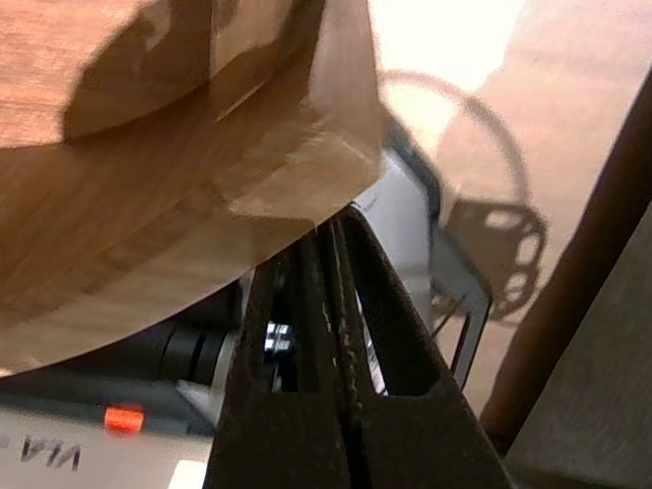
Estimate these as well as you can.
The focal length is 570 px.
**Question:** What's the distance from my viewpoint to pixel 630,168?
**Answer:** 72.6 cm

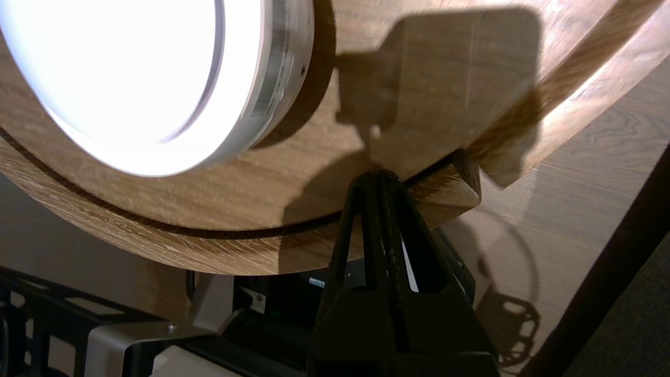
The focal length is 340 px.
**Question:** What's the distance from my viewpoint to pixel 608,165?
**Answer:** 57.1 cm

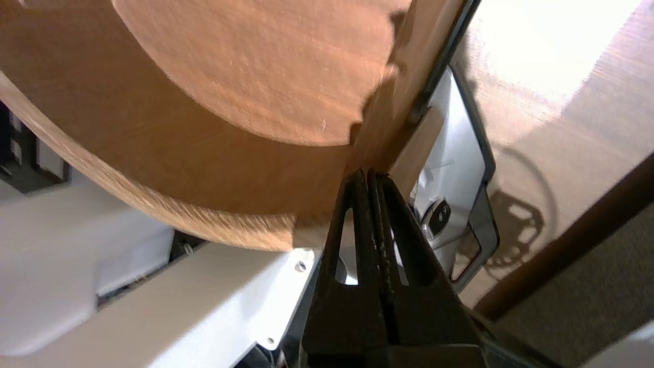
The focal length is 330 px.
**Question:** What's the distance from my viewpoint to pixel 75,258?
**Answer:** 22.1 cm

